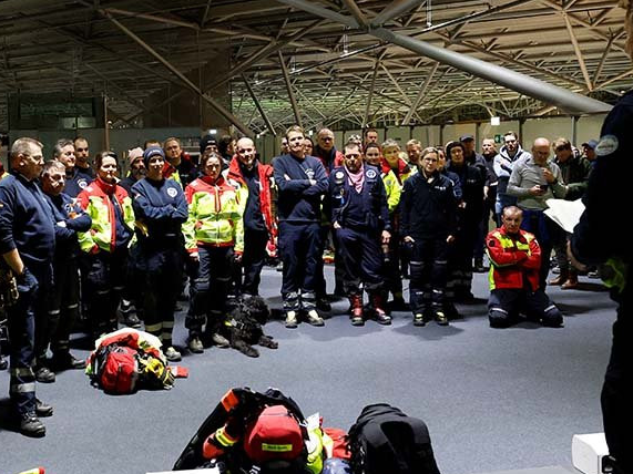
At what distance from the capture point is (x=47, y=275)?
15.3 feet

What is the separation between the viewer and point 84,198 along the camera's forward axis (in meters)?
5.98

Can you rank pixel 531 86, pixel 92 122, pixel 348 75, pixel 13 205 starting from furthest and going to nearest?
pixel 348 75 → pixel 92 122 → pixel 531 86 → pixel 13 205

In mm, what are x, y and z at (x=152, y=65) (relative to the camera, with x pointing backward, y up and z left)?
(-21707, 5286, 5050)

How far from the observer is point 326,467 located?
11.2 ft

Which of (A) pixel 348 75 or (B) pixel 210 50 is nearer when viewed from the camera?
(B) pixel 210 50

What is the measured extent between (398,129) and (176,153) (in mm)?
20371

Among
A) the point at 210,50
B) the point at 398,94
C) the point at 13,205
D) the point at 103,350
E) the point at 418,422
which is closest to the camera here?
the point at 418,422

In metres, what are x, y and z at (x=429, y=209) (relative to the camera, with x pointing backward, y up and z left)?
(-7.73, 0.28, -1.11)

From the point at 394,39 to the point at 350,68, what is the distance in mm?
16125

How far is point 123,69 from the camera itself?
23509 millimetres

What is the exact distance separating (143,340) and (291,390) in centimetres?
119

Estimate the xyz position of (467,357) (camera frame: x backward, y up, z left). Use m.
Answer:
(-6.53, -1.04, -1.25)

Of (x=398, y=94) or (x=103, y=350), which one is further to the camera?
(x=398, y=94)

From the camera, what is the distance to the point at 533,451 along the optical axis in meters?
4.36

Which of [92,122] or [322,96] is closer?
[92,122]

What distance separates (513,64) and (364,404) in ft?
79.6

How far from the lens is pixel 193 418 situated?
4.66 metres

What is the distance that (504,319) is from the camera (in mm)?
7733

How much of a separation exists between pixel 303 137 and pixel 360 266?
1561 millimetres

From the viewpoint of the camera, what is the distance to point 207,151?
7.66 m

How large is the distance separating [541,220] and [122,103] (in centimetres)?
2636

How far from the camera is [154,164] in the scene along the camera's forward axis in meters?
6.06
